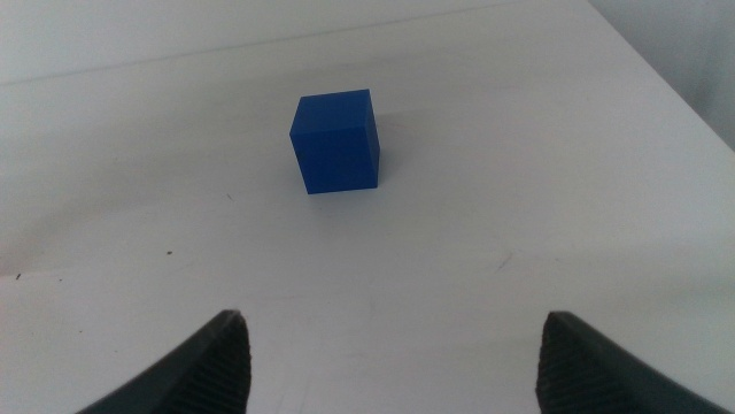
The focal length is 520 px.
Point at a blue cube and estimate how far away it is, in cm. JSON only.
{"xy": [333, 128], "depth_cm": 33.3}
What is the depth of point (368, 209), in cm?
34.4
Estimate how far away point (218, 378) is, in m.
0.097
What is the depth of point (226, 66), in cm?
59.0
